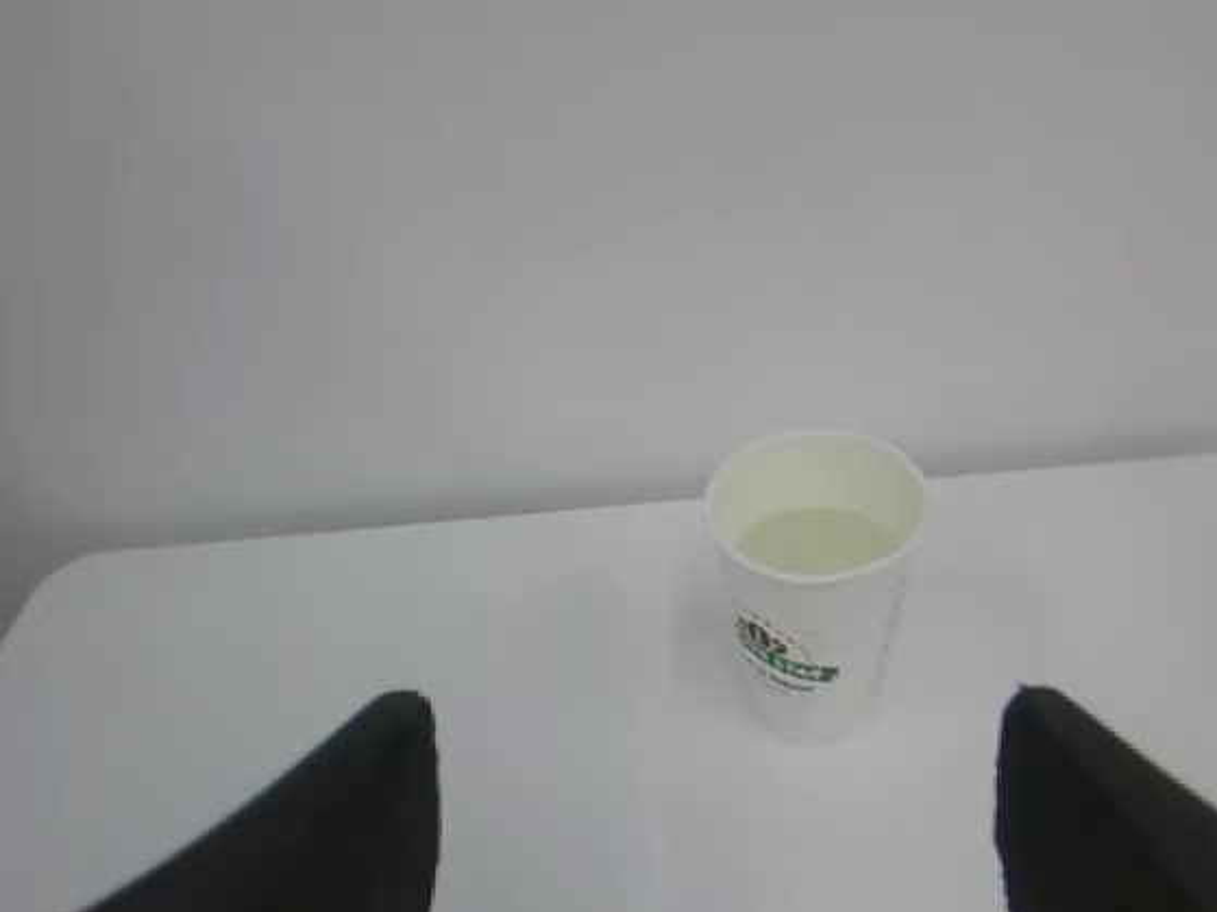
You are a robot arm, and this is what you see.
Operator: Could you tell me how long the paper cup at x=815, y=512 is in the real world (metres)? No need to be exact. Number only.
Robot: 0.13
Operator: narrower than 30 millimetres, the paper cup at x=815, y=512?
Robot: no
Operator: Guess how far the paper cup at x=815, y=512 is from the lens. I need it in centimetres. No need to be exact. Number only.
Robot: 45
